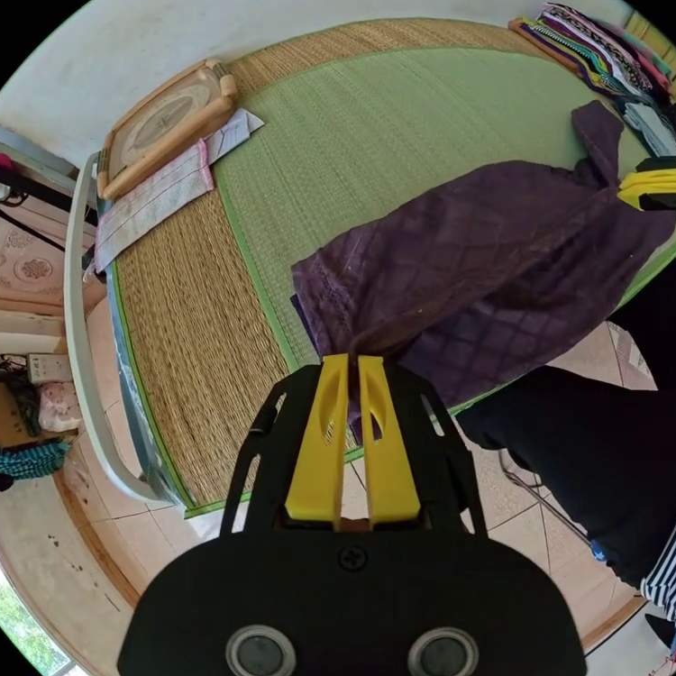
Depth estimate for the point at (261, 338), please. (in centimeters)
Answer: 42.3 centimeters
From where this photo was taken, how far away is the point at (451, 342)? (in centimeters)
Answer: 36.0 centimeters
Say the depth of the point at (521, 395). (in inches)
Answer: 14.1 inches
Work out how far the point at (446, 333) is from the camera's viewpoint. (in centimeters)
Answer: 36.2 centimeters
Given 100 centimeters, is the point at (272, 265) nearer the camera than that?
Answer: Yes
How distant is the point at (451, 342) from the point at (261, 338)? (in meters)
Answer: 0.306 meters
